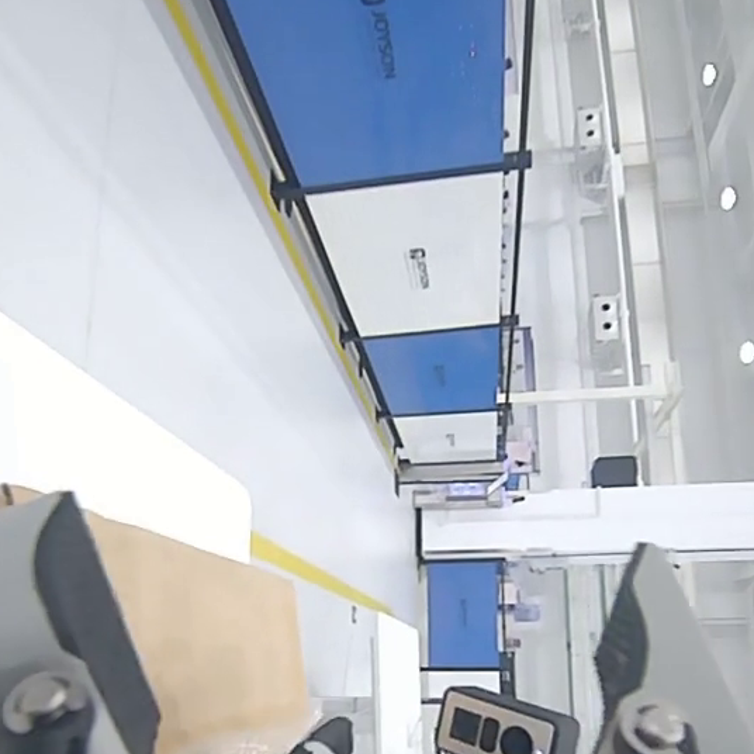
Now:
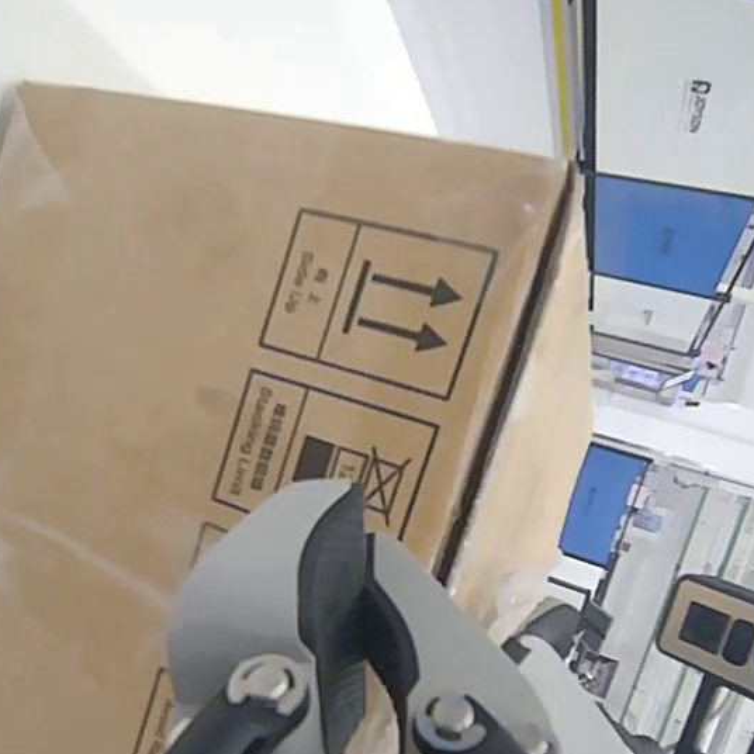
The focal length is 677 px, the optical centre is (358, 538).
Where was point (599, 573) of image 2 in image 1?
[496, 675]
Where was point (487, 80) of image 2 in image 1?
[237, 294]
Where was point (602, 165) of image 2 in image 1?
[365, 330]
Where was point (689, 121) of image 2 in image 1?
[420, 281]
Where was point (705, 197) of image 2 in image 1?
[459, 334]
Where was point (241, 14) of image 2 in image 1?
out of view
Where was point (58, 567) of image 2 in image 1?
out of view
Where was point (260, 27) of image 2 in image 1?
out of view
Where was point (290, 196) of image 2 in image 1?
out of view
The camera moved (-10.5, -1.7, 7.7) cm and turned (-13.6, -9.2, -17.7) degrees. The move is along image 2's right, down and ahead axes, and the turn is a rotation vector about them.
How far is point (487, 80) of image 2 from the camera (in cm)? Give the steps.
In image 1: (237, 294)
Lens distortion: too large to triangulate
Depth ≈ 219.5 cm
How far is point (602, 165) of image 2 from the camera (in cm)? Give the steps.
In image 1: (365, 330)
Lens distortion: too large to triangulate
Depth ≈ 351.2 cm
